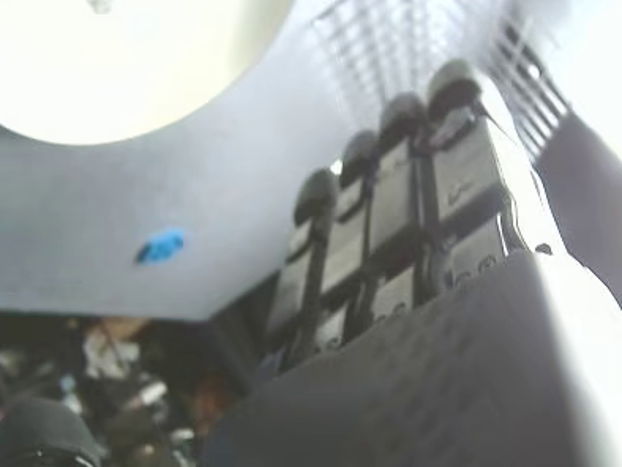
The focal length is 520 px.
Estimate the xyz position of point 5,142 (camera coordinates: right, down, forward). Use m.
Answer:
(-0.181, -0.053, 0.315)

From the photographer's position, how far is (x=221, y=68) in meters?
0.36

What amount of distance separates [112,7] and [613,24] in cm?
44.9

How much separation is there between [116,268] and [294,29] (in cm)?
30.5

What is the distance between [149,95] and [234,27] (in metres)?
0.07

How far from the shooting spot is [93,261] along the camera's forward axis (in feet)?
1.64

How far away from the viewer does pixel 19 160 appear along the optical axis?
333 mm

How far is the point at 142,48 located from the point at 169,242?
273 millimetres

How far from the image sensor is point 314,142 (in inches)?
22.41

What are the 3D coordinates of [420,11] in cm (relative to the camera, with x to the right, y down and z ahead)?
(9.8, -19.7, 47.4)

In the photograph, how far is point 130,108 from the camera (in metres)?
0.33

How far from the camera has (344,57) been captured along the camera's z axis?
0.46 metres

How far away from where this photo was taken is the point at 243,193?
1.872ft

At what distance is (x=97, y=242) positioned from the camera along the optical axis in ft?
1.55

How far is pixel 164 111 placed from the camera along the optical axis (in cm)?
34.5

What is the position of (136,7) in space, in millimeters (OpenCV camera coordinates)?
(-95, -123, 292)
